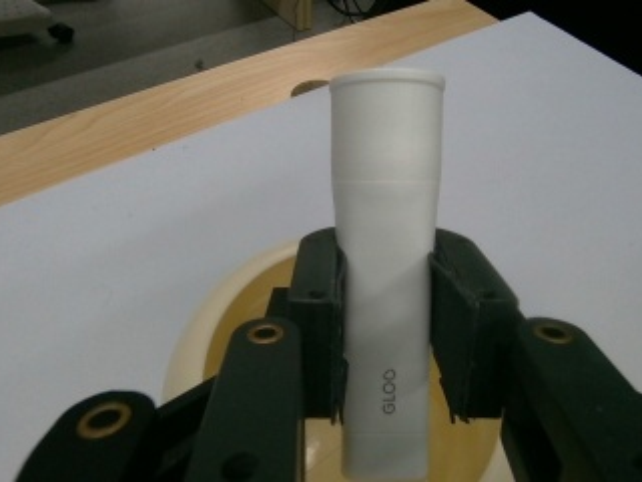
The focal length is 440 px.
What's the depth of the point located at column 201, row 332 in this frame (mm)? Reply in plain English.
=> 119 mm or so.
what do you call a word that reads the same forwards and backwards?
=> a palindrome
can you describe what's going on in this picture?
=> a dark gripper is holding a white tube upright between its two jaws, with the letters "gloo" printed on it. below it there's a round cream-colored container with a yellowish inside, sitting on a white surface. a strip of light wood and a grey floor show at the back.
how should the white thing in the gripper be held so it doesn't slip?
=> firmly by its sides, without crushing it
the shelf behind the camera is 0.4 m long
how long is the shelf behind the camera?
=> the shelf behind the camera is 0.4 m long.
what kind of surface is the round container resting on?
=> it's on a flat white surface with light wood showing along the far edge.
